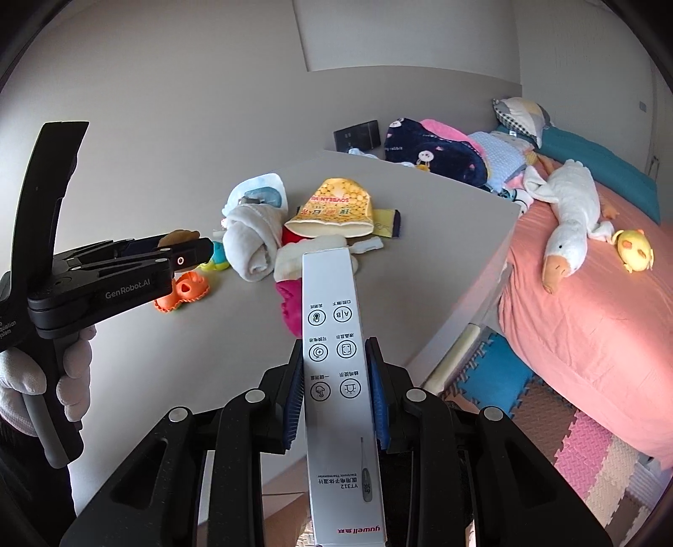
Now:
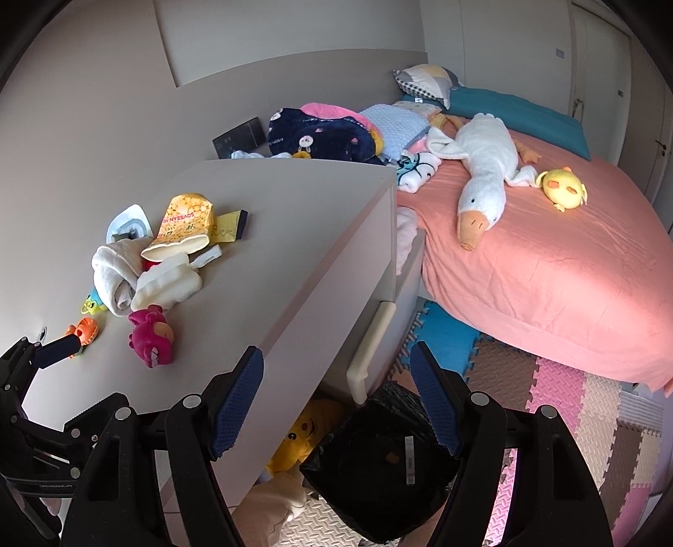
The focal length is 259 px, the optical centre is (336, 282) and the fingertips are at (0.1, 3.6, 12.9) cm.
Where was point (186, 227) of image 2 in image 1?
[340, 210]
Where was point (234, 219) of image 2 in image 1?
[389, 217]
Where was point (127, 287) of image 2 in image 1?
[263, 253]
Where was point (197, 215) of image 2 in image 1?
[352, 202]
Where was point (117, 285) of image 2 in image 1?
[255, 248]
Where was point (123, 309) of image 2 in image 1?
[252, 275]
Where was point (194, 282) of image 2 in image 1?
[354, 266]
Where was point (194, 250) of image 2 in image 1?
[353, 236]
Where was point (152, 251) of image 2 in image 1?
[302, 224]
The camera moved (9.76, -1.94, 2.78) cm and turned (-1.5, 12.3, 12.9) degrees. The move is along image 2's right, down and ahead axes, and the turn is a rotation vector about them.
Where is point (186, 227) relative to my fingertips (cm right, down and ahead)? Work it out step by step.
In image 1: (340, 210)
Lens distortion: too large to triangulate
Depth: about 26.3 cm
Right of the camera: about -17.6 cm
Down from the camera: about -6.6 cm
From the fingertips = (right, down, depth) - fingertips = (-17.6, -6.6, 26.3) - (0.1, 3.6, 12.9) = (-17.7, -10.2, 13.4) cm
Between the fingers? no
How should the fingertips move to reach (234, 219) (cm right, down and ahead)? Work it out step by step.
In image 1: (389, 217)
Lens distortion: too large to triangulate
Depth: about 27.6 cm
Right of the camera: about -11.8 cm
Down from the camera: about -7.3 cm
From the fingertips = (right, down, depth) - fingertips = (-11.8, -7.3, 27.6) - (0.1, 3.6, 12.9) = (-11.9, -10.9, 14.7) cm
Between the fingers? no
